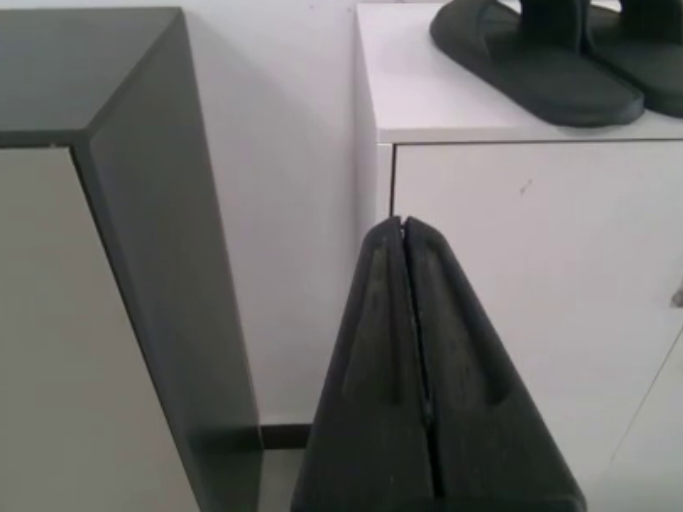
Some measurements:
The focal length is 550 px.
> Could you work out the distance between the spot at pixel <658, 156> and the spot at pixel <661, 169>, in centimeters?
Around 1.1 centimeters.
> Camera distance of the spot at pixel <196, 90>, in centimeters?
It's about 55.6 centimeters away.
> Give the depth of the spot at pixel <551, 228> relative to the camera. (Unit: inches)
Close to 14.8 inches.
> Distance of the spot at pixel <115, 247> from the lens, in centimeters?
Looks like 36.5 centimeters.
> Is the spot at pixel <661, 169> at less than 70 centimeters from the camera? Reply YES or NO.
YES
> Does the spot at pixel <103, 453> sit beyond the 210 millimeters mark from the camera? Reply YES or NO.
YES
